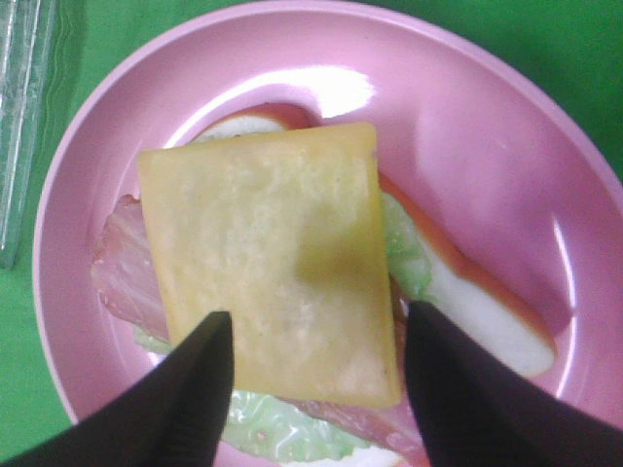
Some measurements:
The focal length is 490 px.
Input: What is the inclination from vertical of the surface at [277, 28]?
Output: 25°
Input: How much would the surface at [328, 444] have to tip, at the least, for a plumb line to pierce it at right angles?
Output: 10°
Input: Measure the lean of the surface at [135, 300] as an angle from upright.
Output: 89°
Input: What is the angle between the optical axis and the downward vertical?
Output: 22°
